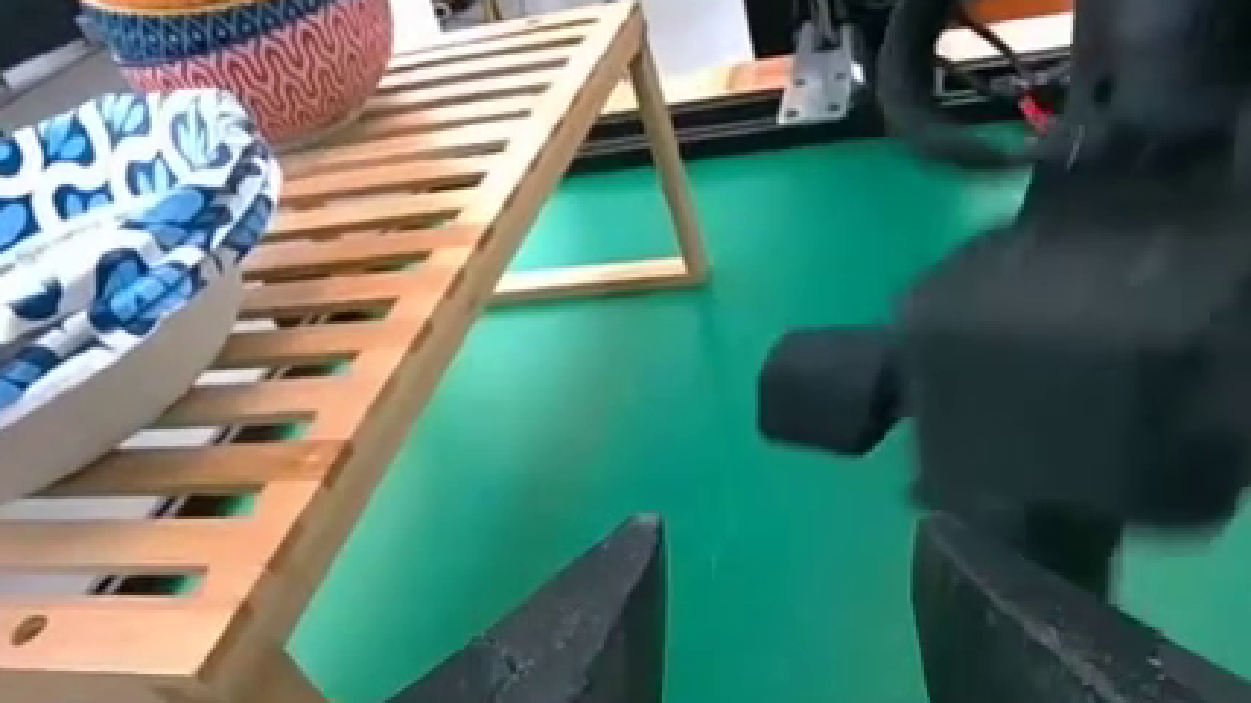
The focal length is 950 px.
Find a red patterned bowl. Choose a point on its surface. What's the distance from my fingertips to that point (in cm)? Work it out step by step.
Where the fingertips would meet: pixel (794, 554), depth ≈ 11.0 cm
Red patterned bowl: pixel (304, 71), depth ≈ 39.2 cm
Ahead = object depth - fingertip depth = 39.2 - 11.0 = 28.2 cm
Right of the fingertips ≈ -17.8 cm
Down from the fingertips ≈ -15.2 cm
Straight-line distance = √(ahead² + right² + down²) = √(28.2² + (-17.8)² + (-15.2)²) = 36.6 cm
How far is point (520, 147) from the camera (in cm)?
37.6
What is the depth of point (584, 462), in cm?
49.1
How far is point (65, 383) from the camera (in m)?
0.221
